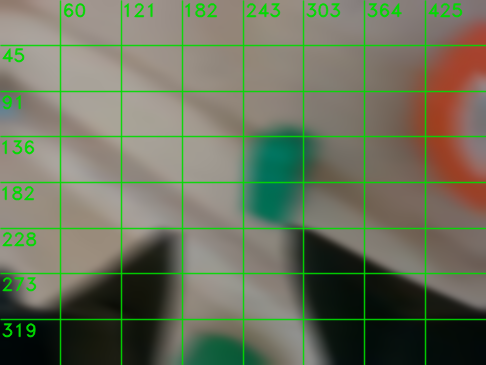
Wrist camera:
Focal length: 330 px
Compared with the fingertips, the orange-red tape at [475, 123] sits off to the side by 6.5cm to the right.
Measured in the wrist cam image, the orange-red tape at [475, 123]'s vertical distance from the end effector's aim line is 4.0cm up.
